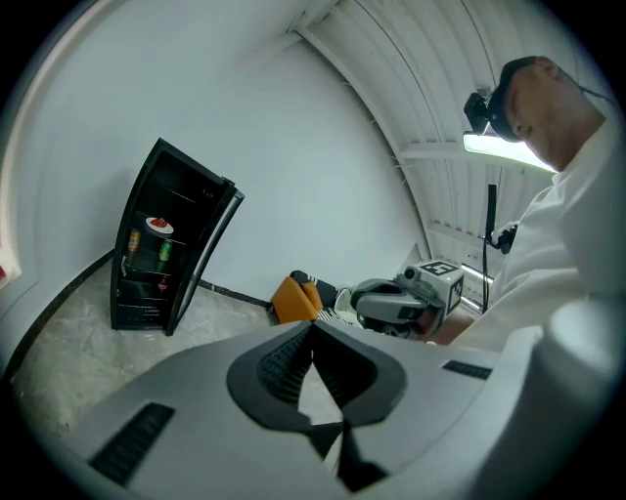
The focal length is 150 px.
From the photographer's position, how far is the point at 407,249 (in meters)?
2.63

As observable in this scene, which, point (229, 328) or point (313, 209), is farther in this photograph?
point (313, 209)

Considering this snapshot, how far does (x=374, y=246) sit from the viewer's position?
217.5 centimetres

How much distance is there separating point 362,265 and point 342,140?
1.71m

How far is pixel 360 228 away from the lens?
193.3cm

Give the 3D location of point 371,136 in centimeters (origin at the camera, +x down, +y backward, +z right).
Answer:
(-142.4, -150.2, 72.0)

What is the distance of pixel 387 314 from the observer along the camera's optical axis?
0.17 metres

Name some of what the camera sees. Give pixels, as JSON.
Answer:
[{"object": "fridge", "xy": [161, 244]}]

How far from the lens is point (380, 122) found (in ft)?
4.60

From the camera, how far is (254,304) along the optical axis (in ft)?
5.47

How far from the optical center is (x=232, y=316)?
1.28 m

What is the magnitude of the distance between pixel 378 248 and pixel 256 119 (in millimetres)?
2253

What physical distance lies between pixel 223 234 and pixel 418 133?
8.499ft

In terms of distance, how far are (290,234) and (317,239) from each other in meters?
0.33

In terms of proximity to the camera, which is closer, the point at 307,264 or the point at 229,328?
the point at 229,328

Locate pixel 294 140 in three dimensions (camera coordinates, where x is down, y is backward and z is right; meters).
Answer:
(-1.042, -1.200, -0.174)

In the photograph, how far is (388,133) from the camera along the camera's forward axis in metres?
1.48

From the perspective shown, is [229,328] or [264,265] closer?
[229,328]
